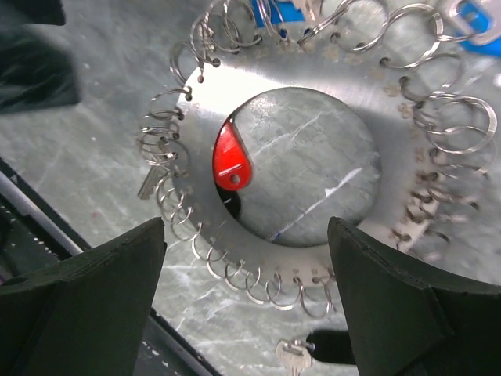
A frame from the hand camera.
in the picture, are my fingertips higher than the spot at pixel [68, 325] Yes.
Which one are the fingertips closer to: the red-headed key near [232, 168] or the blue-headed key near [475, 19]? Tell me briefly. It's the red-headed key that's closer.
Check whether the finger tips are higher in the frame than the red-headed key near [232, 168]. No.
